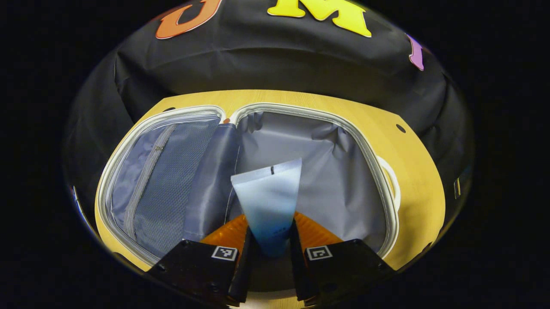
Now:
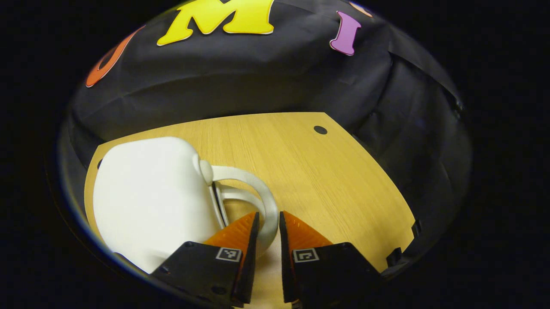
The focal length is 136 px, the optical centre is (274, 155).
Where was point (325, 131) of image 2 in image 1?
[404, 130]
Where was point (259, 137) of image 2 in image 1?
[361, 121]
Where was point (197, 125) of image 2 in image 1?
[299, 96]
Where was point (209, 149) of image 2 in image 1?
hidden
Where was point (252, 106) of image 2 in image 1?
[350, 92]
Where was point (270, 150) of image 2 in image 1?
[371, 133]
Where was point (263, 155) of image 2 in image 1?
[367, 135]
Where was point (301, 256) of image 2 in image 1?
on the gripper
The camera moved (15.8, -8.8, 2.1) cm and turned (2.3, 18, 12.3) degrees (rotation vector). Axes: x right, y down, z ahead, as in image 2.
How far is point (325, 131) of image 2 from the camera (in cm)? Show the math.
In image 1: (404, 130)
Lens distortion: too large to triangulate
Depth ≈ 46.6 cm
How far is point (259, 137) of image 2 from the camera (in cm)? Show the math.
In image 1: (361, 121)
Lens distortion: too large to triangulate
Depth ≈ 38.9 cm
